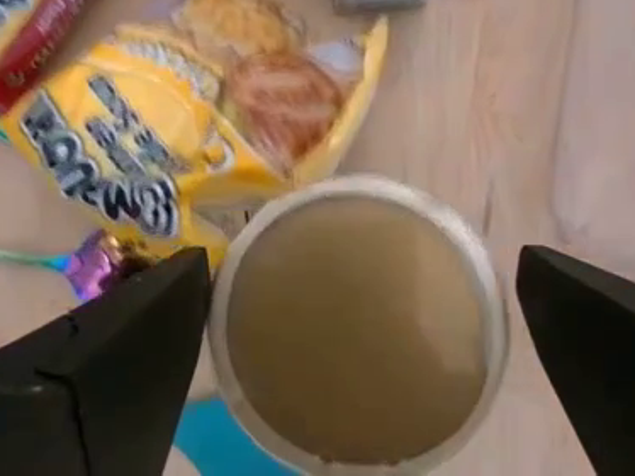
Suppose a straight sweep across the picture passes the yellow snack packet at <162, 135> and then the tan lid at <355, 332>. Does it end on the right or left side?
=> right
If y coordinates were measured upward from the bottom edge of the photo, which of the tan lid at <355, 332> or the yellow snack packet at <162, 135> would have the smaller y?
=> the tan lid
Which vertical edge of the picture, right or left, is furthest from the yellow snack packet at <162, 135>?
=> right
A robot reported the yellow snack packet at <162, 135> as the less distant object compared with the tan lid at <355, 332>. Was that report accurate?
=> no
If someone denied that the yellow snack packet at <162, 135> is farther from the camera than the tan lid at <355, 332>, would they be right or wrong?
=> wrong
